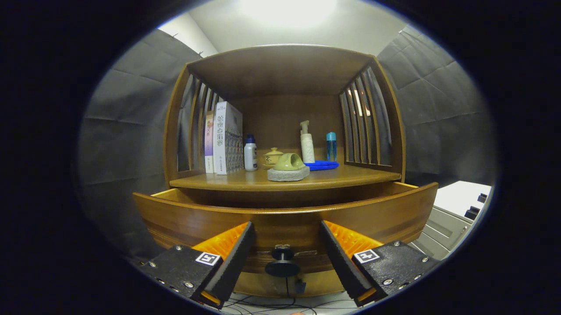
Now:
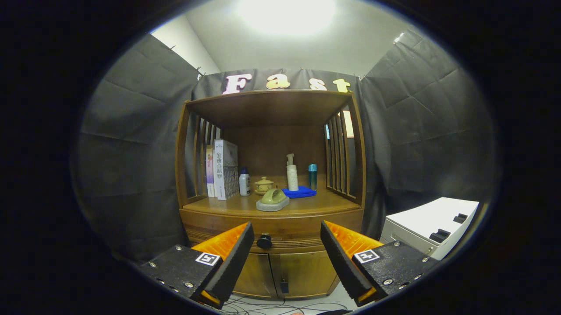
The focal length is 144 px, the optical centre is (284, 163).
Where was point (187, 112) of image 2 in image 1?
[186, 74]
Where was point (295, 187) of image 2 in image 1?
[311, 159]
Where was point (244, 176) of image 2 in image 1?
[250, 146]
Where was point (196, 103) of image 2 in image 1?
[198, 62]
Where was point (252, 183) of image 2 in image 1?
[260, 155]
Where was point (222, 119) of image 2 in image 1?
[226, 84]
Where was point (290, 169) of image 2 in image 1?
[305, 139]
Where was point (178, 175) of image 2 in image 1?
[167, 139]
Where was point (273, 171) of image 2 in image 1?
[283, 144]
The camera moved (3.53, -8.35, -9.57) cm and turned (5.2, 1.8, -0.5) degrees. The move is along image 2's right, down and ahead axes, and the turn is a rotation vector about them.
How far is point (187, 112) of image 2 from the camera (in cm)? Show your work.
Match in image 1: (186, 74)
Lens distortion: too large to triangulate
Depth by eye ~ 36.6 cm
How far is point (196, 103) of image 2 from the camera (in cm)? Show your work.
Match in image 1: (198, 62)
Lens distortion: too large to triangulate
Depth by eye ~ 36.1 cm
